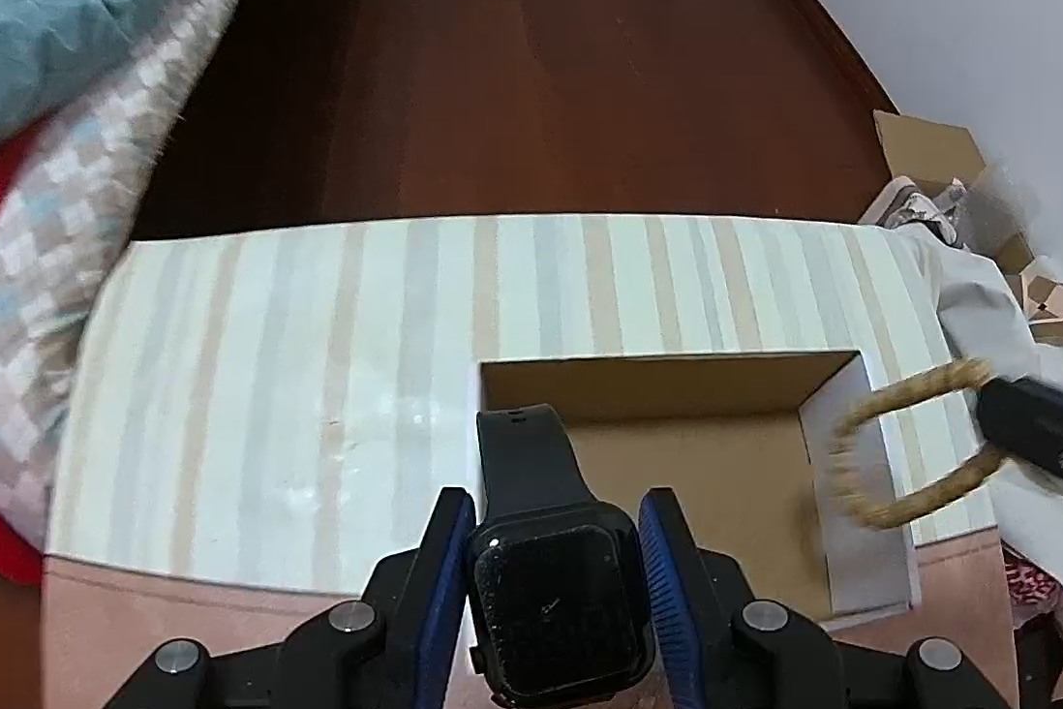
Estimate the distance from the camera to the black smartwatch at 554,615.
around 10.1 cm
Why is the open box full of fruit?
The open box isn't full of fruit; it looks empty.
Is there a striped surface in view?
Yes, there is.
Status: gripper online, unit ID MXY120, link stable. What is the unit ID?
MXY120
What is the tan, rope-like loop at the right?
It is a loop of tan, rope-like material attached to a black piece.
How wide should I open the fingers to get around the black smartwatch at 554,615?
around 3.1 cm
